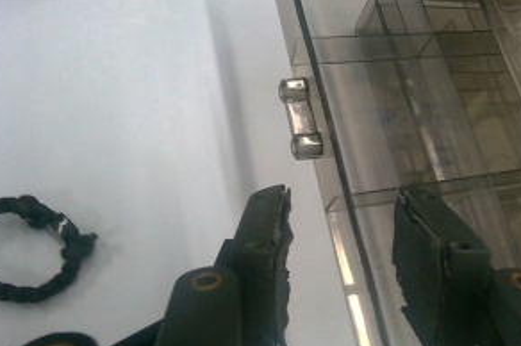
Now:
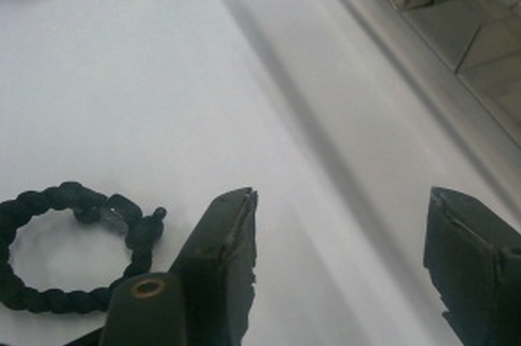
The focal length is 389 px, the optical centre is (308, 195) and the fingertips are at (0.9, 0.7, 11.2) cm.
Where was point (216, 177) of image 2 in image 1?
[151, 207]
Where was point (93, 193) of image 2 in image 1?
[45, 208]
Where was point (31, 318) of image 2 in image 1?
out of view
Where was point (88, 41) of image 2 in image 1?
[79, 49]
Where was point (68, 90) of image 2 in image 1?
[50, 98]
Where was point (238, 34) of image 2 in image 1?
[213, 71]
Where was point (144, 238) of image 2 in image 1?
[75, 254]
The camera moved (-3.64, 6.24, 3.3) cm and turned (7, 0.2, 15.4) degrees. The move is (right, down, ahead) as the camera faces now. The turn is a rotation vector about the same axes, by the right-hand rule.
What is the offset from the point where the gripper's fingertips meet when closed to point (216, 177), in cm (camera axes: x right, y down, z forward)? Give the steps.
Match in image 1: (151, 207)
Lens distortion: small
Corrected for the turn = (151, 207) rotated by (-7, -0.2, -15.4) degrees = (162, 297)
Shift in y = 297 - 177 = 120 px
Pixels from centre = 297 - 195 = 102 px
Depth = (focal length * move down - pixels from centre * move ahead) / shift = (389 * 6.24 - 102 * 3.3) / 120 = (2427.36 - 336.6) / 120 = 2090.76 / 120 = 17.4 cm
Right of the camera = (x - centre x) * depth / focal length = (216 - 308) * 17.4 / 389 = -4.1 cm
Down from the camera = (y - centre y) * depth / focal length = (177 - 195) * 17.4 / 389 = -0.8 cm
Offset = (right, down, depth) - fingertips = (-4.1, -0.8, 17.4) - (0.9, 0.7, 11.2) = (-5.0, -1.5, 6.2) cm
Between the fingers? no
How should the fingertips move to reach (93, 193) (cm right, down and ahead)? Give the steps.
Match in image 1: (45, 208)
Lens distortion: small
Corrected for the turn = (45, 208) rotated by (-7, -0.2, -15.4) degrees = (57, 327)
Shift in y = 327 - 193 = 134 px
Pixels from centre = 327 - 195 = 132 px
Depth = (focal length * move down - pixels from centre * move ahead) / shift = (389 * 6.24 - 132 * 3.3) / 134 = (2427.36 - 435.6) / 134 = 1991.76 / 134 = 14.9 cm
Right of the camera = (x - centre x) * depth / focal length = (93 - 308) * 14.9 / 389 = -8.2 cm
Down from the camera = (y - centre y) * depth / focal length = (193 - 195) * 14.9 / 389 = -0.1 cm
Offset = (right, down, depth) - fingertips = (-8.2, -0.1, 14.9) - (0.9, 0.7, 11.2) = (-9.1, -0.8, 3.7) cm
Between the fingers? no
